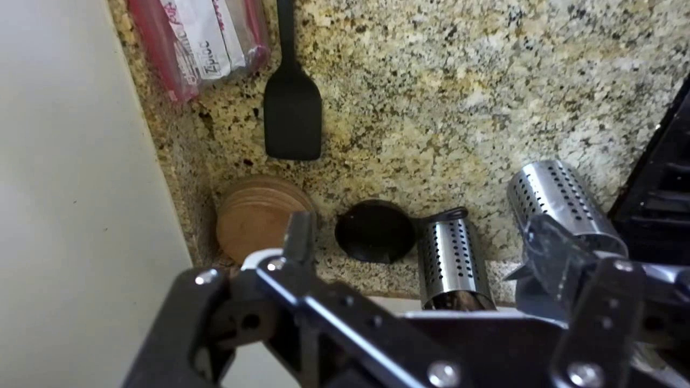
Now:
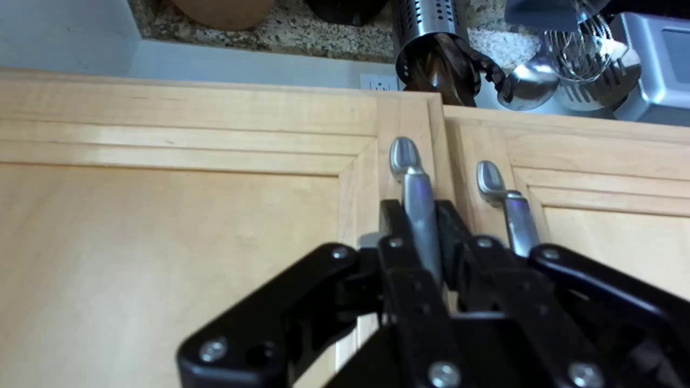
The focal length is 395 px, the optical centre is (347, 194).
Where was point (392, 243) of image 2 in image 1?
on the gripper
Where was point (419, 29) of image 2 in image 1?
[442, 285]
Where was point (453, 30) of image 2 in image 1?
[473, 286]
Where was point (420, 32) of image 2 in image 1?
[443, 288]
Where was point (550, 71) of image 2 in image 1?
hidden
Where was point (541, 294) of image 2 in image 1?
on the gripper
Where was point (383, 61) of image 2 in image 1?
[411, 297]
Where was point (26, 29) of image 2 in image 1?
[99, 315]
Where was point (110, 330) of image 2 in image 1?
out of view
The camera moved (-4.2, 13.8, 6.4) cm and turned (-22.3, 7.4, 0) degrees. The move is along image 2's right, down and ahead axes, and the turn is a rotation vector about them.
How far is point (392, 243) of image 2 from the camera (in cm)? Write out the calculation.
Same point in image 1: it moves with the camera, so can't triangulate
Estimated depth ≈ 12.6 cm
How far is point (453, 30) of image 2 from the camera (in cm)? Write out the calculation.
Same point in image 1: (473, 286)
Lens distortion: small
Without the rotation = (473, 286) rotated by (22.3, -7.4, 0) degrees = (417, 129)
Parallax in y = 129 - 30 = 99 px
Pixels from centre = 129 - 194 = -65 px
Depth = (focal length * move down - pixels from centre * move ahead) / parallax = (395 * 13.8 - (-65) * 6.4) / 99 = (5451 - (-416)) / 99 = 5867 / 99 = 59.3 cm
